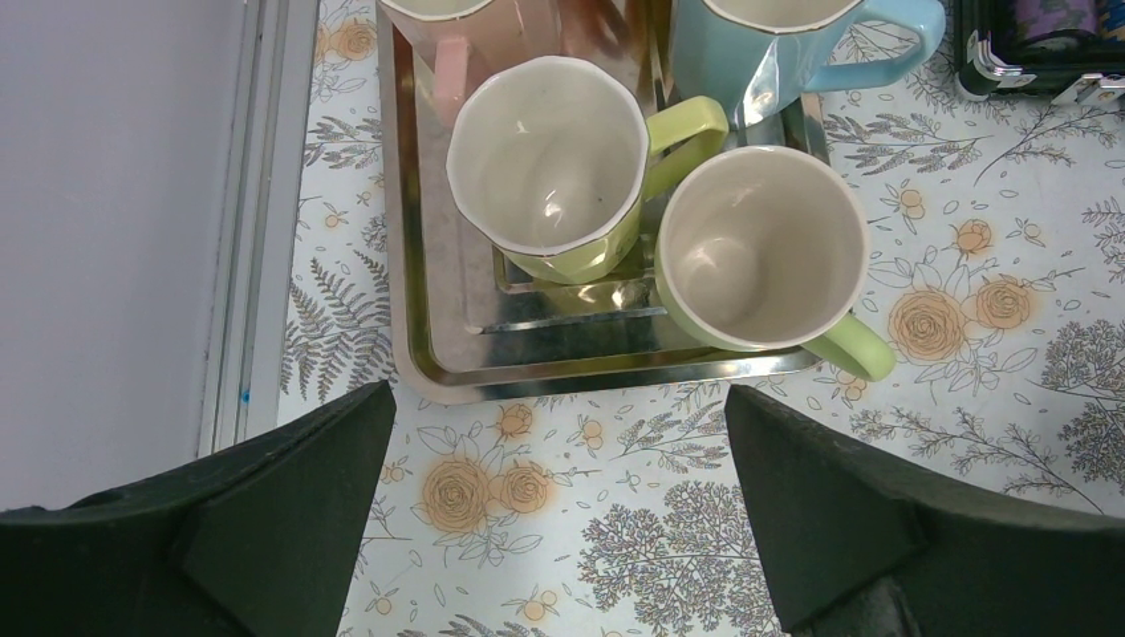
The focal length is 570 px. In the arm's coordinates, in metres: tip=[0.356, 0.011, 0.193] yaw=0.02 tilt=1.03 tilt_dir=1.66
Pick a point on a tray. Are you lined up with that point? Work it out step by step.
Tray: pixel (439, 376)
Going straight down, the gripper lands at: (601, 405)
Gap right in the picture ≈ -0.094 m
Gap up in the picture ≈ 0.017 m
Picture right, in the arm's axes = (cos(yaw), sin(yaw)) = (cos(0.02), sin(0.02)) = (1.000, 0.020)
Picture up, in the arm's axes = (-sin(yaw), cos(yaw)) = (-0.020, 1.000)
Move = gap right × picture right + gap up × picture up = -0.094 × (1.000, 0.020) + 0.017 × (-0.020, 1.000) = (-0.094, 0.015) m
Goal = tip + move = (0.356, 0.011) + (-0.094, 0.015) = (0.262, 0.026) m
Distance to move = √((-0.094)² + 0.015²) = 0.095 m
Lined up (within 0.02 m)? 0.095 ≥ 0.02, so no
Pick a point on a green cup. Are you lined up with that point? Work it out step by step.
Green cup: pixel (762, 244)
Going straight down, the gripper lands at: (601, 405)
Gap right in the picture ≈ 0.091 m
Gap up in the picture ≈ 0.086 m
Picture right, in the arm's axes = (cos(yaw), sin(yaw)) = (cos(0.02), sin(0.02)) = (1.000, 0.020)
Picture up, in the arm's axes = (-sin(yaw), cos(yaw)) = (-0.020, 1.000)
Move = gap right × picture right + gap up × picture up = 0.091 × (1.000, 0.020) + 0.086 × (-0.020, 1.000) = (0.089, 0.088) m
Goal = tip + move = (0.356, 0.011) + (0.089, 0.088) = (0.445, 0.099) m
Distance to move = √(0.089² + 0.088²) = 0.125 m
Lined up (within 0.02 m)? 0.125 ≥ 0.02, so no
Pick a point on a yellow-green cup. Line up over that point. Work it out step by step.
Yellow-green cup: pixel (551, 159)
Going straight down, the gripper lands at: (601, 405)
Gap right in the picture ≈ -0.023 m
Gap up in the picture ≈ 0.132 m
Picture right, in the arm's axes = (cos(yaw), sin(yaw)) = (cos(0.02), sin(0.02)) = (1.000, 0.020)
Picture up, in the arm's axes = (-sin(yaw), cos(yaw)) = (-0.020, 1.000)
Move = gap right × picture right + gap up × picture up = -0.023 × (1.000, 0.020) + 0.132 × (-0.020, 1.000) = (-0.026, 0.132) m
Goal = tip + move = (0.356, 0.011) + (-0.026, 0.132) = (0.330, 0.143) m
Distance to move = √((-0.026)² + 0.132²) = 0.135 m
Lined up already (within 0.02 m)? 0.135 ≥ 0.02, so no
